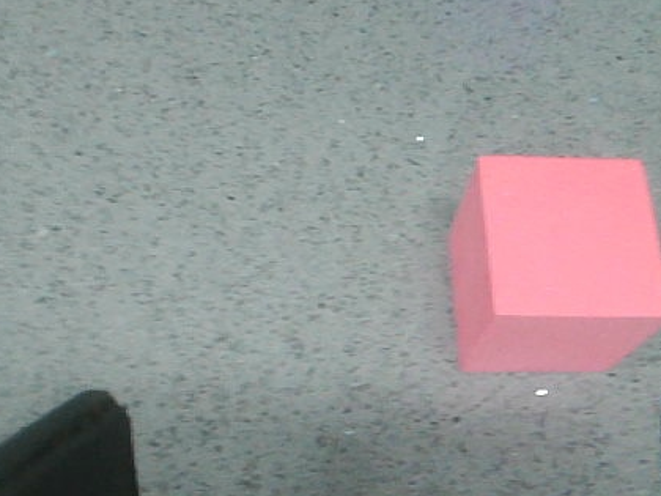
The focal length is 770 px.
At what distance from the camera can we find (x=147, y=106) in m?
0.341

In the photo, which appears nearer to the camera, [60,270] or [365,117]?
[60,270]

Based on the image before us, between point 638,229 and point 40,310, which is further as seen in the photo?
point 40,310

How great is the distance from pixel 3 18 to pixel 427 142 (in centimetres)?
19.5

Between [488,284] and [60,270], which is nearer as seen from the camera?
[488,284]

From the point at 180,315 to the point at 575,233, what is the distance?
149mm

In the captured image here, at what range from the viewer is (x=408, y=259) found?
0.313 m

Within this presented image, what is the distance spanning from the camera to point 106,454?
100 millimetres

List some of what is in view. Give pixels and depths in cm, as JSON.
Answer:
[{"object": "red-pink cube", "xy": [559, 257], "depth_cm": 24.8}]

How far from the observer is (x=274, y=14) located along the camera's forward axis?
369 millimetres

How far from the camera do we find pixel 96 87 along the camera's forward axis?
344 mm

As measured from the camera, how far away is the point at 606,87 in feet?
1.176

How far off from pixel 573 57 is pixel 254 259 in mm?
184

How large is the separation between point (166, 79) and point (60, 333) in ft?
0.398

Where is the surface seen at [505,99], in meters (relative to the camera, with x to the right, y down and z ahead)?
(0.081, -0.068, 0.352)

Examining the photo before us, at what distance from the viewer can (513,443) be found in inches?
11.06

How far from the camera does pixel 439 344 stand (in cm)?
29.7

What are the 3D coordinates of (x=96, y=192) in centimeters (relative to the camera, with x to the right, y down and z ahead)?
(-9.3, -2.2, 32.1)
